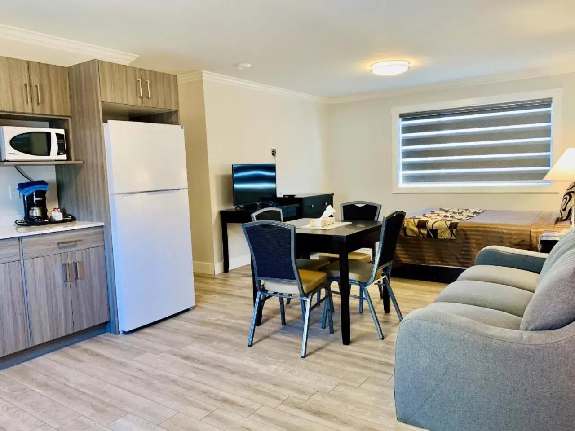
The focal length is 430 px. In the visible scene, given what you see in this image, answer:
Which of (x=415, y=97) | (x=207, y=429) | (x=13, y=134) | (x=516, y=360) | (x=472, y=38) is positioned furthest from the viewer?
(x=415, y=97)

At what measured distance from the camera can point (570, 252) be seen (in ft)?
6.01

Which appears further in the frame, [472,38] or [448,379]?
[472,38]

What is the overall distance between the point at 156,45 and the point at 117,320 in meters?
2.43

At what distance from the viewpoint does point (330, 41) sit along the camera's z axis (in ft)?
12.9

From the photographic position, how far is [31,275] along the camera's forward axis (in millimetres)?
2973

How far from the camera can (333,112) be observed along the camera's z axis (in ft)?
24.2

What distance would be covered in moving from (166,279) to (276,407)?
1794 millimetres

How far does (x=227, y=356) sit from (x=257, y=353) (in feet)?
0.67

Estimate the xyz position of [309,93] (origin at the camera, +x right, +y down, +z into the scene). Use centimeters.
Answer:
(34, -190, 665)

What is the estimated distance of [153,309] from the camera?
3582 millimetres

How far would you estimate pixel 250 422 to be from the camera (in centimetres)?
213

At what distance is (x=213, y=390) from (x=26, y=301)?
1.50 metres

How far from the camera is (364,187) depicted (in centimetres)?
717

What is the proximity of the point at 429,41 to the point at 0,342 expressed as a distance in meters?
4.29

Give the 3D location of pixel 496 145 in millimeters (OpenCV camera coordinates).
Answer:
(2992, -1002, 6141)

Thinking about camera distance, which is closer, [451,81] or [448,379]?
[448,379]

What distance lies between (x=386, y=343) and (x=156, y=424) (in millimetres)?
1603

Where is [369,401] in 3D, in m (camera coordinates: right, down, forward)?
(0.44, 0.99, 2.28)

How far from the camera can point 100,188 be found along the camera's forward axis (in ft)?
11.0

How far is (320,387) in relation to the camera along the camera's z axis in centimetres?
245

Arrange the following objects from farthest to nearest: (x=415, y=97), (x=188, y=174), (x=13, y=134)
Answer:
1. (x=415, y=97)
2. (x=188, y=174)
3. (x=13, y=134)

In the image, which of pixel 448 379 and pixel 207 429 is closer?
pixel 448 379
